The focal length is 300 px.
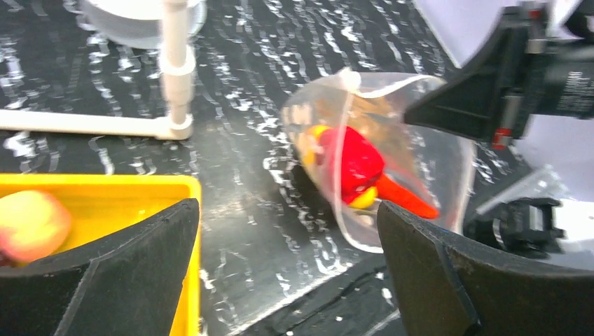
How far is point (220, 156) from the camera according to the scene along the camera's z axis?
0.48 m

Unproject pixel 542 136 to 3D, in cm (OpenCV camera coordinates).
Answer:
(56.0, -7.8, 66.7)

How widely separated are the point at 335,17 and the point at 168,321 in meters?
0.68

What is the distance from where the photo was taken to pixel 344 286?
46.8cm

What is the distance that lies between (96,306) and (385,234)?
0.364 ft

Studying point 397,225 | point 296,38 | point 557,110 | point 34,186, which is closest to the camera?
point 397,225

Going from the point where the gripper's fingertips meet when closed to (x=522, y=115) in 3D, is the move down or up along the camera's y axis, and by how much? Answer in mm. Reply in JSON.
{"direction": "up", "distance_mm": 61}

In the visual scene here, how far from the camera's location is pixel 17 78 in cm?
43.1

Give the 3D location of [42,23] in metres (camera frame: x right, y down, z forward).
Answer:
(-0.390, -0.231, 0.468)

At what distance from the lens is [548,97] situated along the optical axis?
22.2 centimetres

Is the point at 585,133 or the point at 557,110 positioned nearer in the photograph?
the point at 557,110

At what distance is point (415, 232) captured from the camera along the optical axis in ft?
0.34

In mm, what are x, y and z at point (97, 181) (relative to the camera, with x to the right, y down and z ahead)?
(-232, 13, 359)

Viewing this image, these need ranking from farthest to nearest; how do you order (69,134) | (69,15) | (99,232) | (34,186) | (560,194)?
(560,194) > (69,15) > (69,134) > (99,232) > (34,186)

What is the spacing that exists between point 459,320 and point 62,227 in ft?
1.35

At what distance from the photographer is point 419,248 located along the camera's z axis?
101 millimetres

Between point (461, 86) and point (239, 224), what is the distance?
33.3cm

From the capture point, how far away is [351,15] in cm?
66.5

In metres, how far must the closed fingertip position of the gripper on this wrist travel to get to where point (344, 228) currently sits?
0.15

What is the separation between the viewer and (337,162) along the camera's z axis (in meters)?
0.28

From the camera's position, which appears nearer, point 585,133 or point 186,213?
point 186,213

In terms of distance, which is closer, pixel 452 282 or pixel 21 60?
pixel 452 282

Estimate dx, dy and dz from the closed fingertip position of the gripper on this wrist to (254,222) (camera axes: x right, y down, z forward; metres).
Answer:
(-0.054, 0.060, 0.310)

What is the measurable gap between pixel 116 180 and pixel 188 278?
14.7 centimetres

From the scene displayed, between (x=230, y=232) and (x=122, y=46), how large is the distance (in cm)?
35.3

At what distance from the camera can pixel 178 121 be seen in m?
0.41

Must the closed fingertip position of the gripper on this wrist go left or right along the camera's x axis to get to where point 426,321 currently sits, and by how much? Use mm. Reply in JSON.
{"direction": "right", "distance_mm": 46}
